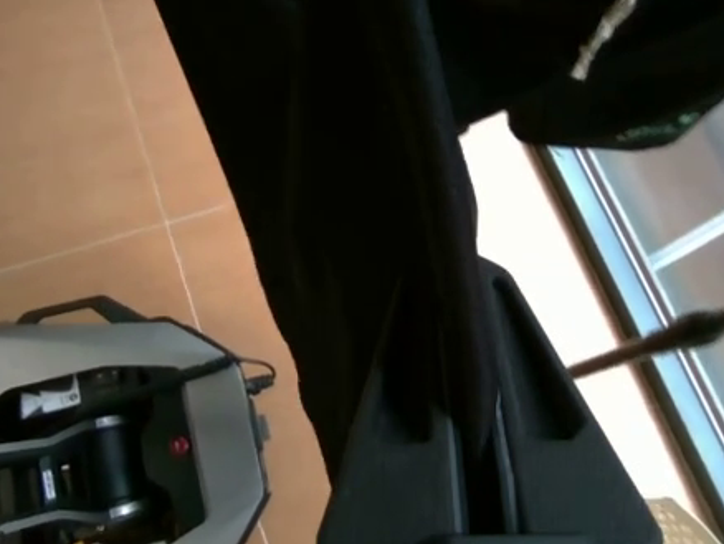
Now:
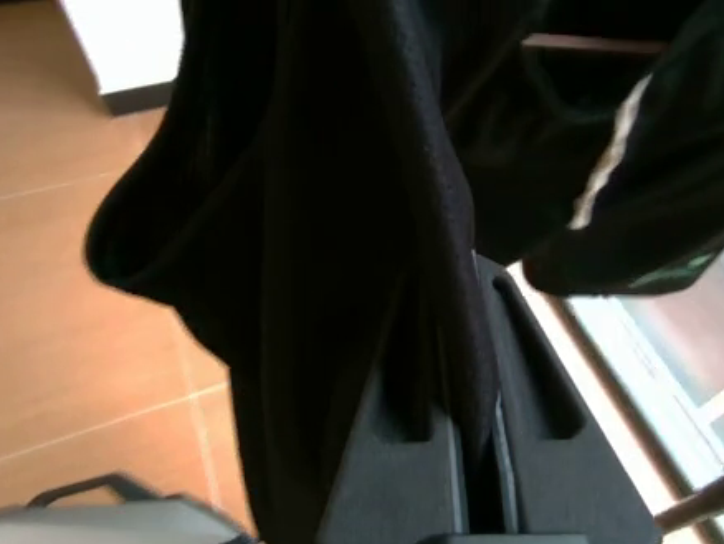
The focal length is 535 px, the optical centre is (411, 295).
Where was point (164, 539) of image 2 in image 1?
[156, 355]
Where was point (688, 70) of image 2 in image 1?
out of view
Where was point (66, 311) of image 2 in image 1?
[20, 127]
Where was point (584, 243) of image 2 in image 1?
[574, 96]
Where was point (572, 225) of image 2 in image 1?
[572, 75]
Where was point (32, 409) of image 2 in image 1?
[1, 230]
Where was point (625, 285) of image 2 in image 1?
[610, 139]
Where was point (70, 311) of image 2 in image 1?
[23, 127]
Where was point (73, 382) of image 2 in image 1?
[40, 204]
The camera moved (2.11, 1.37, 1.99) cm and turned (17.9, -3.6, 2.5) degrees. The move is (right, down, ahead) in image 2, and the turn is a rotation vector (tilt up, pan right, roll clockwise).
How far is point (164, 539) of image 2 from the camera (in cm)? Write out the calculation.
In image 1: (156, 355)
Lens distortion: small
Without the rotation = (156, 355) rotated by (-17.9, 3.6, -2.5) degrees = (182, 544)
Parallax in x = 182 − 164 = 18 px
Pixels from centre = 182 − 411 = -229 px
Depth = (focal length × move right − pixels from centre × move ahead) / parallax = (535 × 2.11 − (-229) × 1.99) / 18 = (1128.85 − (-455.71)) / 18 = 1584.56 / 18 = 88.0 cm
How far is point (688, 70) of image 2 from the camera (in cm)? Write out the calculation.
In image 1: out of view, so can't triangulate
Depth ≈ 38.1 cm
